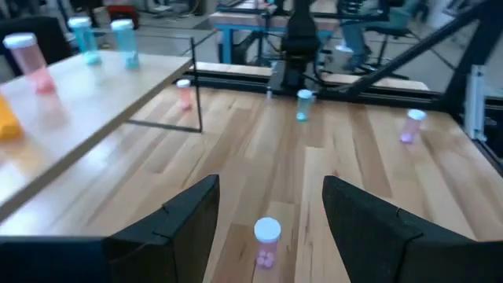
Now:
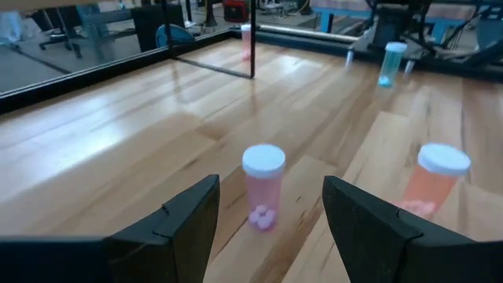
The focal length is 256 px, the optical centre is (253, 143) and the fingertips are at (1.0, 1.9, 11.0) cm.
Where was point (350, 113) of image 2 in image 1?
[288, 152]
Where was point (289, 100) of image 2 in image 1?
[241, 150]
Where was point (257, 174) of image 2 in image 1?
[264, 241]
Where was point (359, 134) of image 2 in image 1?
[299, 170]
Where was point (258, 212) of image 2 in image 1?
[262, 256]
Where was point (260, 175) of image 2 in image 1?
[266, 241]
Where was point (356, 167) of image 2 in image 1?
[306, 200]
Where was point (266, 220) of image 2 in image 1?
[269, 261]
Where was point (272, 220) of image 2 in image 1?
[273, 259]
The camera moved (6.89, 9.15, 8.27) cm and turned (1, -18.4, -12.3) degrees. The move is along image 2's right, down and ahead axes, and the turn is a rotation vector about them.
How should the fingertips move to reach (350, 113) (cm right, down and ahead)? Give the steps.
Match in image 1: (288, 152)
Lens distortion: small
With the camera's turn undone = (288, 152) rotated by (-1, 18.4, 12.3) degrees = (375, 175)
Parallax in y = 175 - 113 = 62 px
Pixels from centre = 175 - 143 = 32 px
Depth = (focal length * move down - pixels from centre * move ahead) / parallax = (256 * 9.15 - 32 * 8.27) / 62 = (2342.4 - 264.64) / 62 = 2077.76 / 62 = 33.5 cm
Right of the camera ~ 12.9 cm
Down from the camera ~ -4.0 cm
Offset = (right, down, depth) - fingertips = (12.9, -4.0, 33.5) - (1.0, 1.9, 11.0) = (11.9, -5.9, 22.5) cm
Between the fingers? no
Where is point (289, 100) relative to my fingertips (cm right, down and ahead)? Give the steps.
Match in image 1: (241, 150)
Lens distortion: small
With the camera's turn undone = (241, 150) rotated by (-1, 18.4, 12.3) degrees = (323, 161)
Parallax in y = 161 - 100 = 61 px
Pixels from centre = 161 - 143 = 18 px
Depth = (focal length * move down - pixels from centre * move ahead) / parallax = (256 * 9.15 - 18 * 8.27) / 61 = (2342.4 - 148.86) / 61 = 2193.54 / 61 = 36.0 cm
Right of the camera = (x - centre x) * depth / focal length = (289 - 253) * 36.0 / 256 = 5.1 cm
Down from the camera = (y - centre y) * depth / focal length = (100 - 143) * 36.0 / 256 = -6.0 cm
Offset = (right, down, depth) - fingertips = (5.1, -6.0, 36.0) - (1.0, 1.9, 11.0) = (4.1, -7.9, 25.0) cm
Between the fingers? no
